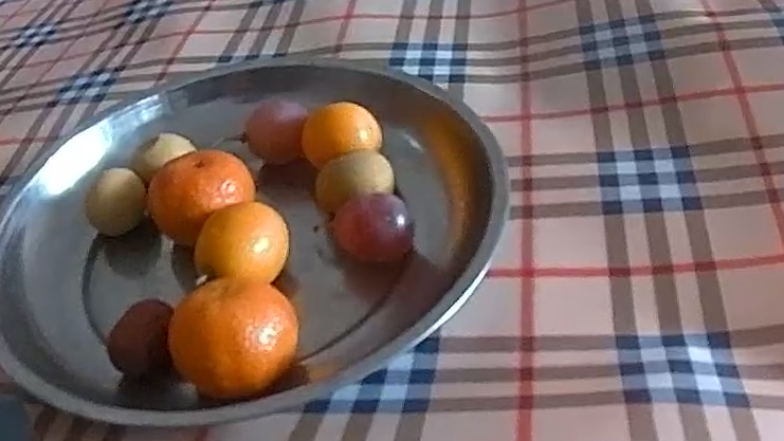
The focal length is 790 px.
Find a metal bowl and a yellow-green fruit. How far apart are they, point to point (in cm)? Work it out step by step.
Metal bowl: at (54, 285), depth ≈ 29.9 cm
Yellow-green fruit: at (365, 170), depth ≈ 31.0 cm
Gap in the image plane ≈ 13.7 cm
Depth gap = 31.0 − 29.9 = 1.1 cm
Straight-line distance = √(gap in the image plane² + depth gap²) = √(13.7² + 1.1²) = 13.7 cm
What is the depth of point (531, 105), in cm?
37.0
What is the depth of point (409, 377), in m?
0.26
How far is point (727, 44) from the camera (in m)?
0.36
